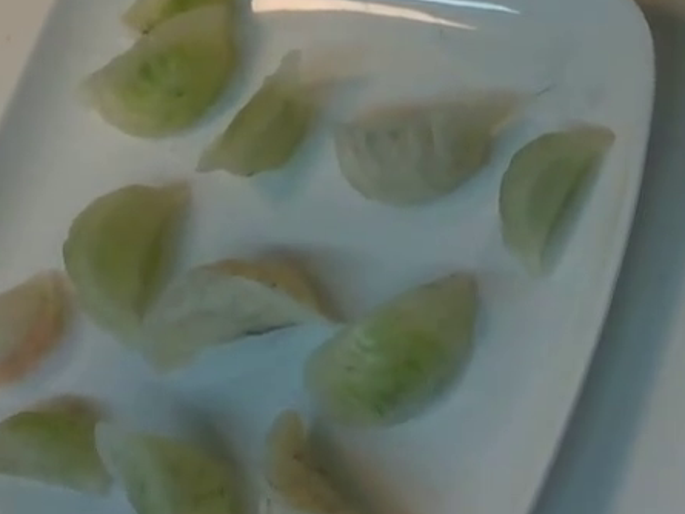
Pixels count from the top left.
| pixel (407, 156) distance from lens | 43.4 cm |
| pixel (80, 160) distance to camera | 51.0 cm |
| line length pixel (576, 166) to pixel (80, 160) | 18.6 cm |
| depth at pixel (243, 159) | 46.3 cm |
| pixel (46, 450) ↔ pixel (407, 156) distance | 14.4 cm |
